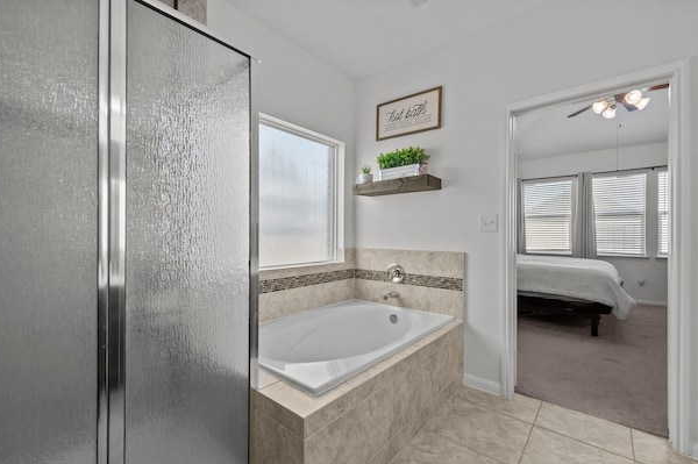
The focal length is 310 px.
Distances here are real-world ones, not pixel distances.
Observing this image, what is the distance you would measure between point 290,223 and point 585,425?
91.5 inches

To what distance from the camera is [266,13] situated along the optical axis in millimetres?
2140

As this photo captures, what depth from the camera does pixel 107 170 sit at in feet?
2.59

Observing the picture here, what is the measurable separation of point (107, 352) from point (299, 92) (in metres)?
2.21

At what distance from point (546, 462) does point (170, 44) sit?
2313 mm

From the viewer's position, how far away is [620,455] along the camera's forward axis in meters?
1.53

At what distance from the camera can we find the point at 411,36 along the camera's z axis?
237 cm

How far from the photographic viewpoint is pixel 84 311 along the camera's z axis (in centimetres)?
77

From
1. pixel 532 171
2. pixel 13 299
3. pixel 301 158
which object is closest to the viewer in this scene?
pixel 13 299

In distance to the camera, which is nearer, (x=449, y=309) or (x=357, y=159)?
(x=449, y=309)

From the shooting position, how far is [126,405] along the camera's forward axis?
0.83 metres

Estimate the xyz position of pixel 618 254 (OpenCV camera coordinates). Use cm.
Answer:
(441, 37, 499)

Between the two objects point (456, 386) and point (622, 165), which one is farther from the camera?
point (622, 165)

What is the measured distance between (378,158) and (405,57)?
879 millimetres

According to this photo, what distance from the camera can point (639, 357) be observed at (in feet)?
8.85

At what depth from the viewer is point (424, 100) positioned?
8.30 feet

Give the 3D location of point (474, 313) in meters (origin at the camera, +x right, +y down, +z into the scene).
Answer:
(0.92, 0.60, 2.25)

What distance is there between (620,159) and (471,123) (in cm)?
438

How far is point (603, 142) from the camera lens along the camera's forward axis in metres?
4.90

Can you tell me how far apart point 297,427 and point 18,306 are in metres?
0.87

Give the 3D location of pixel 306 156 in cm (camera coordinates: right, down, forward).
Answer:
(-35, -63, 262)

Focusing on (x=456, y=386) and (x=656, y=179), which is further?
(x=656, y=179)

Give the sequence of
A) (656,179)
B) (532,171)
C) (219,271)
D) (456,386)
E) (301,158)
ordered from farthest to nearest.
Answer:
(532,171) → (656,179) → (301,158) → (456,386) → (219,271)
